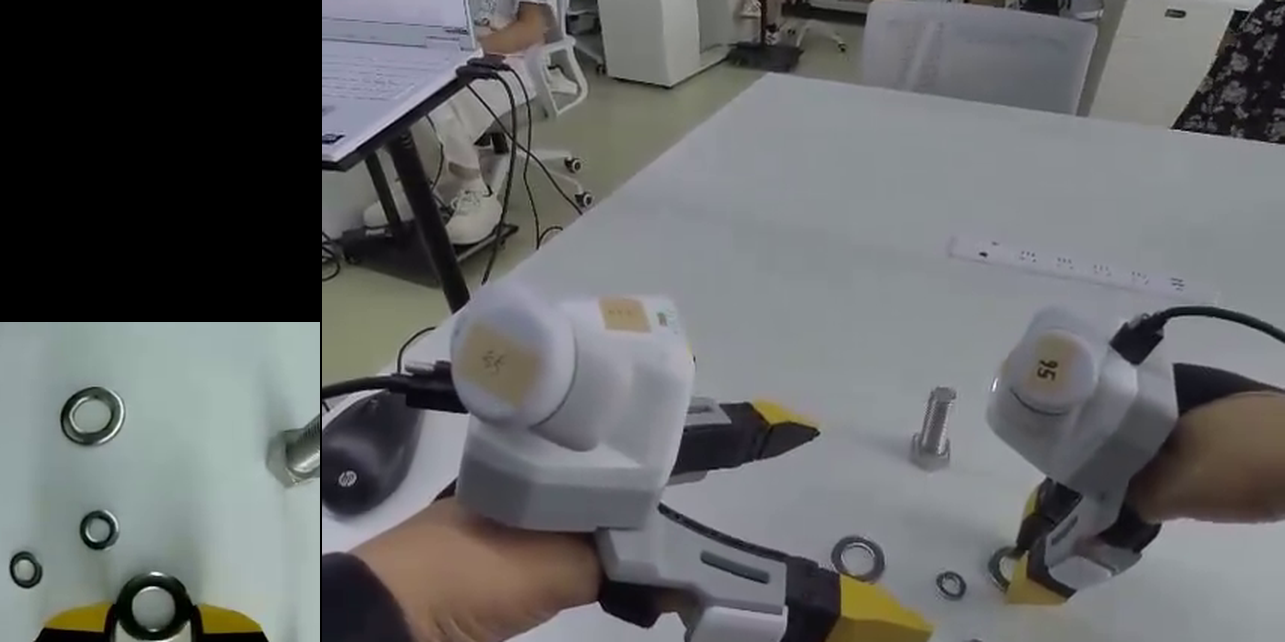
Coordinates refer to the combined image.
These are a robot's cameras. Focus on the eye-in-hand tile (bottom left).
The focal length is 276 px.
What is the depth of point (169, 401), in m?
0.145
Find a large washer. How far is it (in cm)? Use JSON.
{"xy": [153, 585], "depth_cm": 12.3}
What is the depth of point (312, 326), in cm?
16.0
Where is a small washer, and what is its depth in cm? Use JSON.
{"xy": [99, 528], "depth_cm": 13.0}
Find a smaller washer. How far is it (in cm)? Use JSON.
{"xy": [26, 568], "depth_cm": 12.7}
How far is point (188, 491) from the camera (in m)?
0.134
